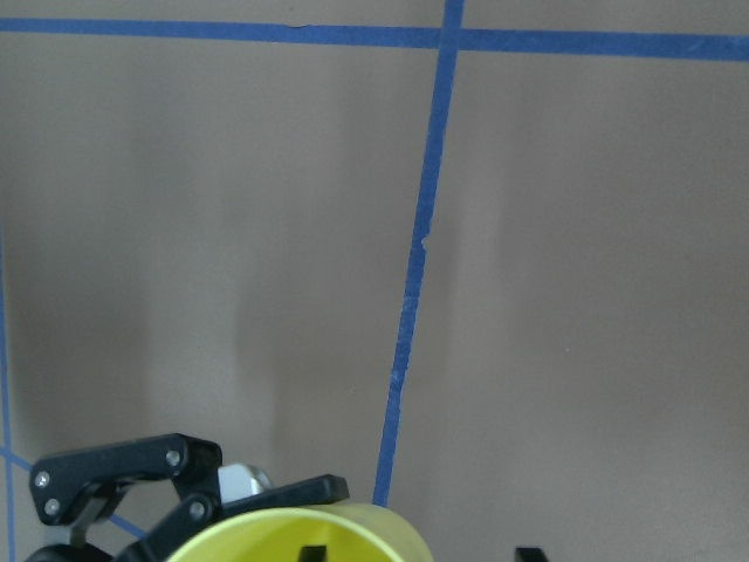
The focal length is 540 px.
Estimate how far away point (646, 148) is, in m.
0.24
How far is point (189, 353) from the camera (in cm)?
39.1
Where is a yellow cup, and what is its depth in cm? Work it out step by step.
Location: (344, 523)
Edges: (203, 532), (416, 532)
Span in pixels = 416 - 203 = 213 px
Physical span ≈ 7.2 cm
Depth = focal length × physical span / span in pixels = 540 × 7.2 / 213 = 18.3 cm
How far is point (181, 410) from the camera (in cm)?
40.4
